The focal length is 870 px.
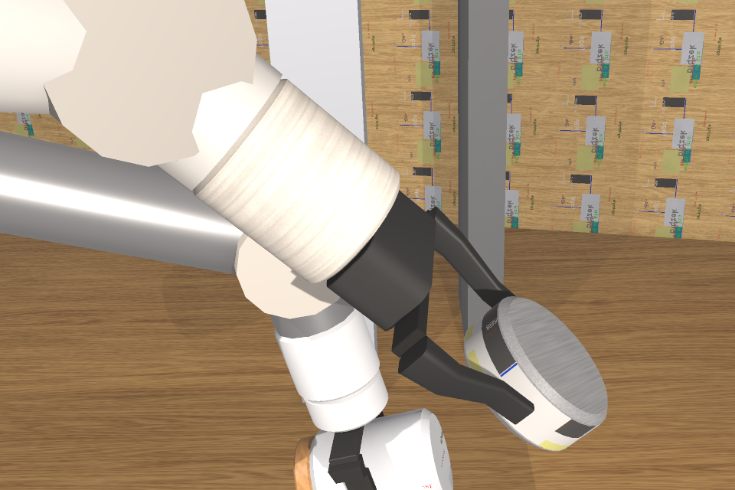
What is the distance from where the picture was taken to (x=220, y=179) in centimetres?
40.4

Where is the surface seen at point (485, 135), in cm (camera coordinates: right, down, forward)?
(29.3, -27.0, 215.4)

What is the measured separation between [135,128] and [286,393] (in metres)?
2.036

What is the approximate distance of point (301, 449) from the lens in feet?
2.483

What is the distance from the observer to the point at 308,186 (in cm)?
40.6

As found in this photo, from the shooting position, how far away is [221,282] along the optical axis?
298.9cm

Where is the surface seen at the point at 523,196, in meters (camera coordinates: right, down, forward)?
(0.578, -0.180, 3.227)

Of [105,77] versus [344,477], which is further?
[344,477]

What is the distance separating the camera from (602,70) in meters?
2.964

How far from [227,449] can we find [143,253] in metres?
1.618

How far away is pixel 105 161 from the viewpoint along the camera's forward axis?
1.987ft

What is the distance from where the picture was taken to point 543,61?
3.003m

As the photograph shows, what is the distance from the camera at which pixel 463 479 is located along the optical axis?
2007mm

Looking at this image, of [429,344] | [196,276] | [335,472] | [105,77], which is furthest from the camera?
[196,276]

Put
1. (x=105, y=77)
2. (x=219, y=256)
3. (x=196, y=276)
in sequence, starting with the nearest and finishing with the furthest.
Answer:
(x=105, y=77)
(x=219, y=256)
(x=196, y=276)

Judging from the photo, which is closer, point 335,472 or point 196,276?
point 335,472

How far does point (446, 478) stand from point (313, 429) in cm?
149.4

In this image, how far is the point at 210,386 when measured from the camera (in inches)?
94.79

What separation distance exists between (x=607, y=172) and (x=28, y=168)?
2.760 m

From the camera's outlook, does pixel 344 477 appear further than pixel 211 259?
Yes

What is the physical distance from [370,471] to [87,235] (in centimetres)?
30.2

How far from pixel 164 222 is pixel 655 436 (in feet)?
5.881

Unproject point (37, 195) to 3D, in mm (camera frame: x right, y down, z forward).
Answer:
(-219, -33, 576)
